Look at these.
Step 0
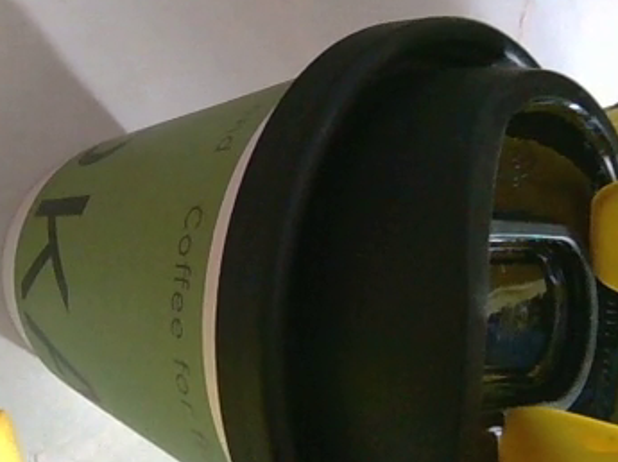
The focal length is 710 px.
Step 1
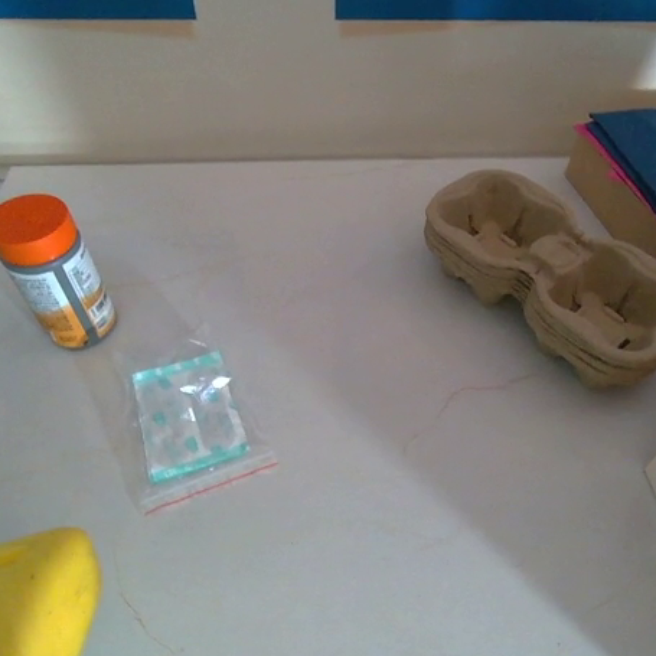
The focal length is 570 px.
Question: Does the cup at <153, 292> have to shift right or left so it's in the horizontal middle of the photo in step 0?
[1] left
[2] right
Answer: [2]

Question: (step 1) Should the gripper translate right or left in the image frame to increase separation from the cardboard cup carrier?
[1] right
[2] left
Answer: [2]

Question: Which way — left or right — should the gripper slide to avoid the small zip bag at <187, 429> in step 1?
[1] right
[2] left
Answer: [1]

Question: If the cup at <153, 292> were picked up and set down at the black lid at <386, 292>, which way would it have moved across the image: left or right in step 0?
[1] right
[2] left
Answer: [1]

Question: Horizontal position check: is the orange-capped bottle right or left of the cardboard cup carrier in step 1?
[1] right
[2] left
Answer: [2]

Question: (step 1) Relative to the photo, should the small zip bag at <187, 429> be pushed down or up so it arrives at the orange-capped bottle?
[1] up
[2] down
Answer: [1]

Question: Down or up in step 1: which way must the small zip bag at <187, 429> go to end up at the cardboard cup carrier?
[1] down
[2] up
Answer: [2]

